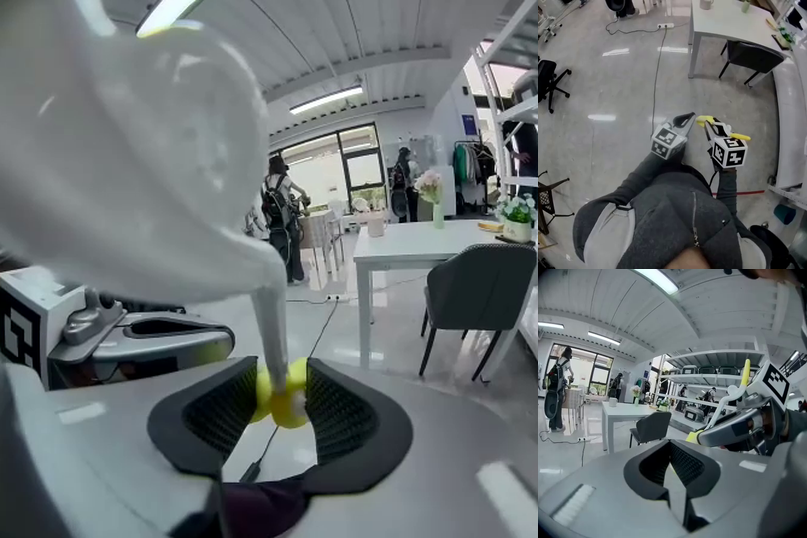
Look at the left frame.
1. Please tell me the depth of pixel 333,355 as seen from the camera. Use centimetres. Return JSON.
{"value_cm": 113.3}
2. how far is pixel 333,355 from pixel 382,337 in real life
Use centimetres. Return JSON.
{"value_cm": 39.3}
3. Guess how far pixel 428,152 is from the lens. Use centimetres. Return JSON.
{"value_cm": 245.6}
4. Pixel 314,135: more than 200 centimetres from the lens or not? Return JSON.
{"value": true}
